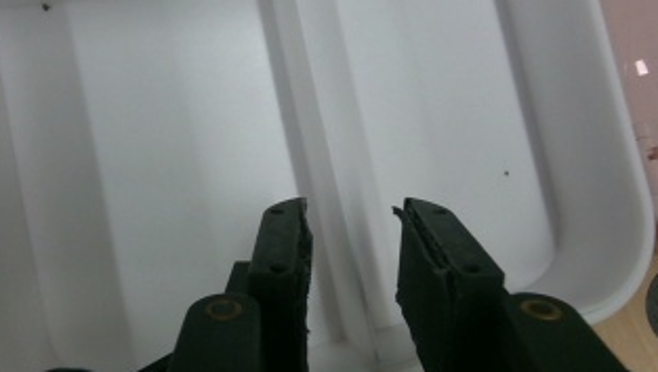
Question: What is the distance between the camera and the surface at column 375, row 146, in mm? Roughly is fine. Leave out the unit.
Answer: 132

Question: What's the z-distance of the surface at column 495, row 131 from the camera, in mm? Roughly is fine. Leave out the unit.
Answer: 141

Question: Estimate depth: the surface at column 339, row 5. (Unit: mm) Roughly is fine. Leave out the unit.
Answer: 134

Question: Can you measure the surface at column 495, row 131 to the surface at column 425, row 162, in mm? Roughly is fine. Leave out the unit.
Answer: 25

